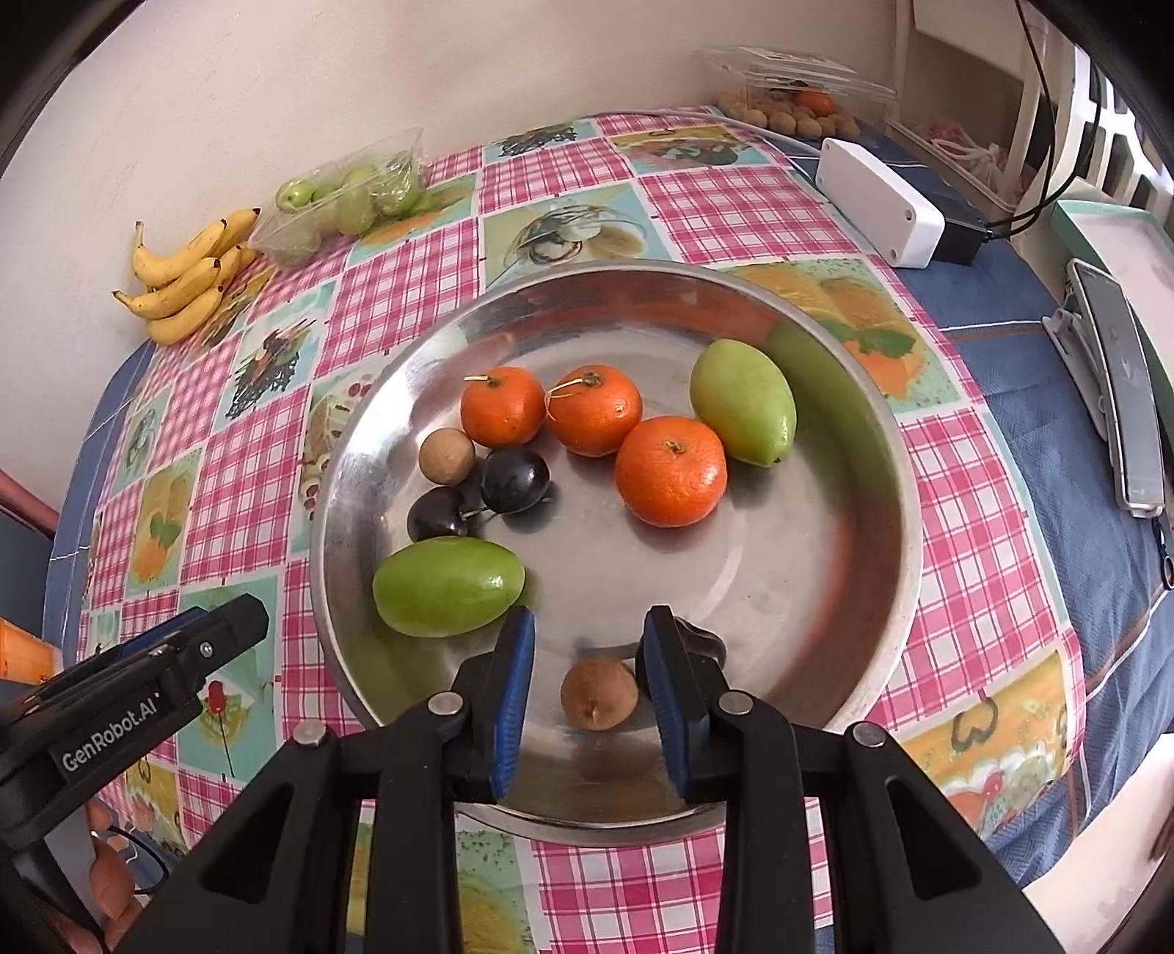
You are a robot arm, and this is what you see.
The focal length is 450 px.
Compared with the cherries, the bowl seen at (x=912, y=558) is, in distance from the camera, closer.
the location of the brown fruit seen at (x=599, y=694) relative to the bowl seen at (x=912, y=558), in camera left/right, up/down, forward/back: 101 mm to the left, 42 mm down and 16 mm forward
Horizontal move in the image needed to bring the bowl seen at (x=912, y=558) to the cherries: left.
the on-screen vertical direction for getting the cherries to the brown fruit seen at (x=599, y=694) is down
